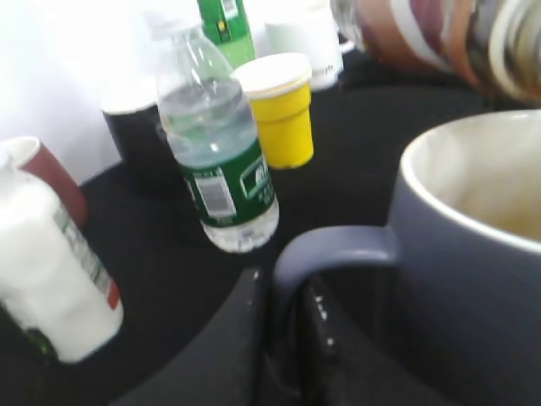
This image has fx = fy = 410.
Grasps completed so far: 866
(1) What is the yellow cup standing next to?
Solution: The yellow cup is next to a clear plastic bottle with a green label.
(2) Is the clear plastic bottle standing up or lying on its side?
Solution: Standing upright
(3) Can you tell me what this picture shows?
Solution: It shows a close view of a grey mug with various bottles and cups standing behind it on a dark surface.
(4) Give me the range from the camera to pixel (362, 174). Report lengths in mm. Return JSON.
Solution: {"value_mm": 345}
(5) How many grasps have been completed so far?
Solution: 866 grasps
